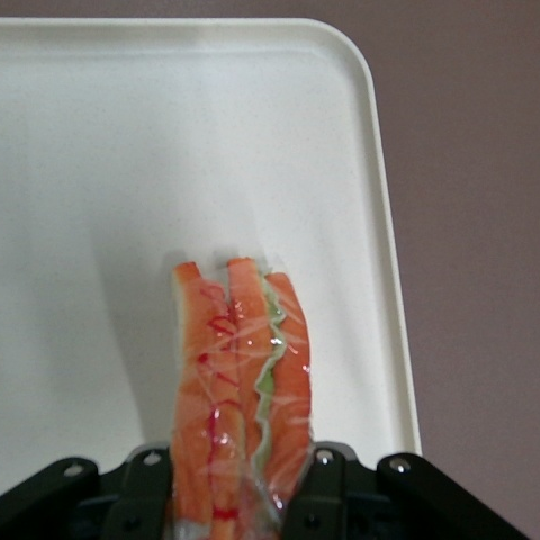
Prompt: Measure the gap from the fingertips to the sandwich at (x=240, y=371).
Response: Distance is 3.0 centimetres.

